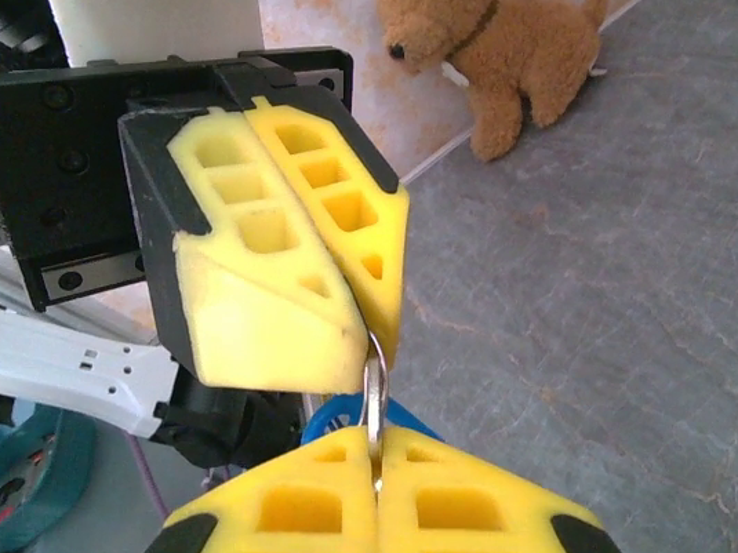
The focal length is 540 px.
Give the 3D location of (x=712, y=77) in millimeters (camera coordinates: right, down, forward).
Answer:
(305, -176, 459)

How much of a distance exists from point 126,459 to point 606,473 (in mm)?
593

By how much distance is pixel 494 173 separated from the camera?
571 mm

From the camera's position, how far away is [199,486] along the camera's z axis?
23.81 inches

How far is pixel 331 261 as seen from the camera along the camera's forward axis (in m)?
0.099

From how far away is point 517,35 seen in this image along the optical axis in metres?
0.511

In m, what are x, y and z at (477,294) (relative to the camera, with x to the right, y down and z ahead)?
(0.101, 0.016, 0.498)

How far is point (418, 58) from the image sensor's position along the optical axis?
51.7cm

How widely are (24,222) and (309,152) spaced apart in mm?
71

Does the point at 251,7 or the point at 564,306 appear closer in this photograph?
the point at 251,7

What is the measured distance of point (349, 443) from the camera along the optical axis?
0.085m

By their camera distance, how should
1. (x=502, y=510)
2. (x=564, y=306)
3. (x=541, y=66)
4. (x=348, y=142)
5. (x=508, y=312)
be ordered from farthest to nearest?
1. (x=541, y=66)
2. (x=508, y=312)
3. (x=564, y=306)
4. (x=348, y=142)
5. (x=502, y=510)

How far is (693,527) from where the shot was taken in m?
0.311

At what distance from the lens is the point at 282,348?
0.097 metres

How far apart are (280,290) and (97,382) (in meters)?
0.390

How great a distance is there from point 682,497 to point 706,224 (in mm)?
199

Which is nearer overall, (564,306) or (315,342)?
(315,342)
